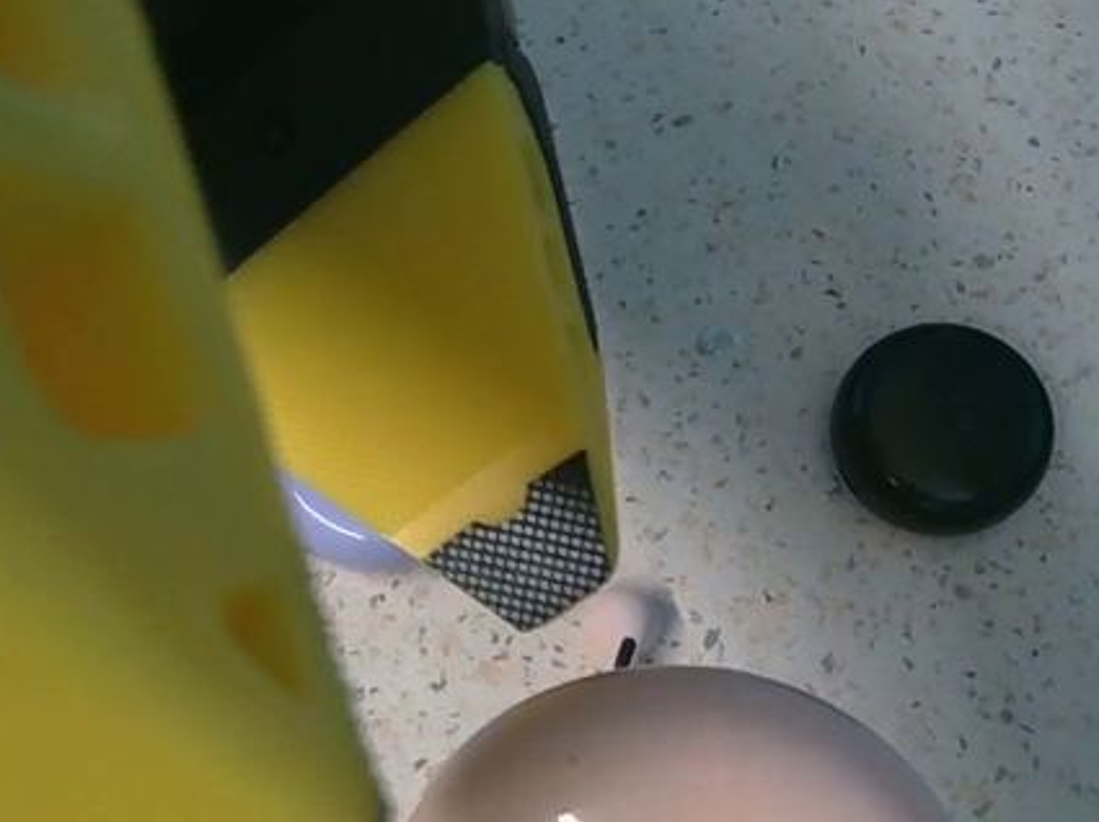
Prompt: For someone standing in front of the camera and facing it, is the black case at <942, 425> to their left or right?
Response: left

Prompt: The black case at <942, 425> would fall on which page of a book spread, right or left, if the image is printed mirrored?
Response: left

